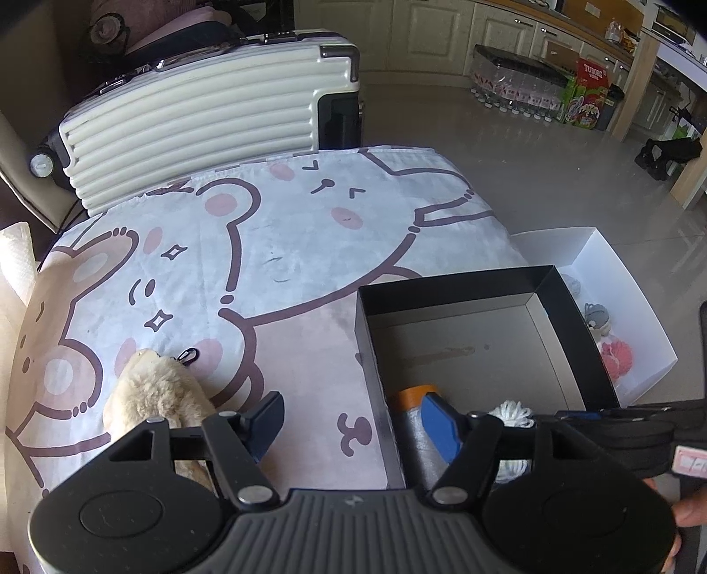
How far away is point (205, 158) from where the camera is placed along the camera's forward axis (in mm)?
428

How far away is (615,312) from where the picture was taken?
500mm

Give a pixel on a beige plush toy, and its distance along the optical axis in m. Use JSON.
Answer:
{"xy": [155, 398], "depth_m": 0.204}

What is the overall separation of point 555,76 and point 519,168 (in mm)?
647

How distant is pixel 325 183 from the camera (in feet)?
1.423

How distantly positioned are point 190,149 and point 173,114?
68 millimetres

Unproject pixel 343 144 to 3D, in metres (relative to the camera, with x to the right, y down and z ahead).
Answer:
(-0.015, -0.293, 0.485)

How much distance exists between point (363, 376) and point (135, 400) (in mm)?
192

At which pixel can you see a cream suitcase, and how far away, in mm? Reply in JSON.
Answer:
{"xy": [199, 128], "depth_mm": 381}

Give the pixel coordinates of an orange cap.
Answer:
(415, 396)

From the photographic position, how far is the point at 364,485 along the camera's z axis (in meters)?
0.244

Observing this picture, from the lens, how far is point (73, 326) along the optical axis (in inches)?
12.31

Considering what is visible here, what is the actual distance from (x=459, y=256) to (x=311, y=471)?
28.3 cm

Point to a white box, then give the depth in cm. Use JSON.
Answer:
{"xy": [619, 265], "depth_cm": 47.2}

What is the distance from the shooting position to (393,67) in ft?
3.404

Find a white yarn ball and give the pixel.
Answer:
(513, 415)

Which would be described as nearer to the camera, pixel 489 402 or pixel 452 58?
pixel 489 402

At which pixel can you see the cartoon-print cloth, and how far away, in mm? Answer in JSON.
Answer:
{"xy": [274, 230], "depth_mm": 384}

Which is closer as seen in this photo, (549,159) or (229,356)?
(229,356)

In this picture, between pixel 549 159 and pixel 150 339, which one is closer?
pixel 150 339

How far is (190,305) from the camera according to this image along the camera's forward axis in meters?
0.326

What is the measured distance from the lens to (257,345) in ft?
1.002

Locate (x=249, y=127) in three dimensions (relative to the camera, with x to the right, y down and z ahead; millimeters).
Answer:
(-152, -290, 408)
